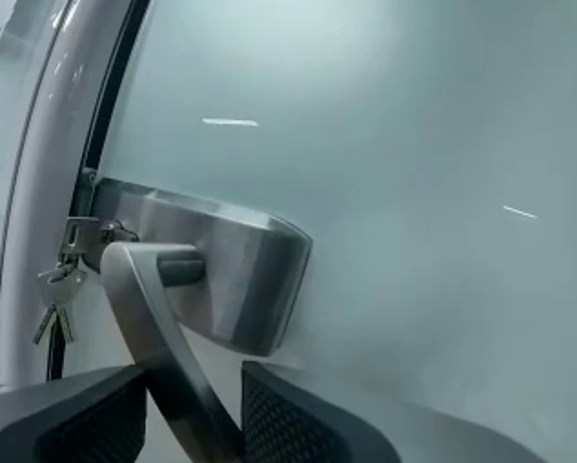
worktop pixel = Can't see any worktop.
